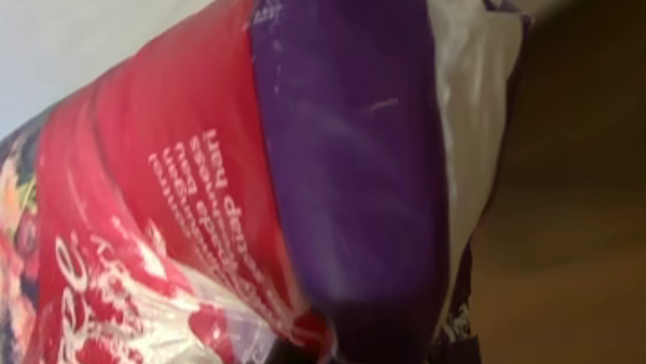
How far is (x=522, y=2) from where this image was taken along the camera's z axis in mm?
275

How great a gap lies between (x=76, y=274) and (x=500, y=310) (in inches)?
7.59

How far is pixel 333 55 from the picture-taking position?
0.070 meters

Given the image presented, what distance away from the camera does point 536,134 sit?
0.269 meters

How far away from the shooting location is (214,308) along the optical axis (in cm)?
10.2

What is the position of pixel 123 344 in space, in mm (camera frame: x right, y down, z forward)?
(-38, 31, 116)

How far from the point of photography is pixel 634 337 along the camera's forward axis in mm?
223

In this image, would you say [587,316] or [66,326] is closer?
[66,326]

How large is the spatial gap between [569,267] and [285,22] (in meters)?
0.211

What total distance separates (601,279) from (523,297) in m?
0.033

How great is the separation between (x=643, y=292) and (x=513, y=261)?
0.177 ft

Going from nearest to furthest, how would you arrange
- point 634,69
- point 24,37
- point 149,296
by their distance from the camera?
point 149,296
point 24,37
point 634,69

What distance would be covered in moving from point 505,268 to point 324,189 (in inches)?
8.39

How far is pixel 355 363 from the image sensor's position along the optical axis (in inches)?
2.79

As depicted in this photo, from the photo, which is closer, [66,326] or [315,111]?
[315,111]

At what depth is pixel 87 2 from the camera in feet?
0.719

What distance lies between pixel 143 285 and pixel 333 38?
0.064 metres

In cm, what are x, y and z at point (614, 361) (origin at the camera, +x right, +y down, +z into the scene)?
(11.2, 6.8, 22.6)

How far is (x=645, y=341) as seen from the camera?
0.725ft

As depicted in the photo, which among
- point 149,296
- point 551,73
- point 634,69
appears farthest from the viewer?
point 551,73

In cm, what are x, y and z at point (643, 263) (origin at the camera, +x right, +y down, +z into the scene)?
(12.5, 3.2, 22.7)

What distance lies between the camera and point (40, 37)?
22.7 centimetres

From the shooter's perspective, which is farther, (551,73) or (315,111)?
(551,73)
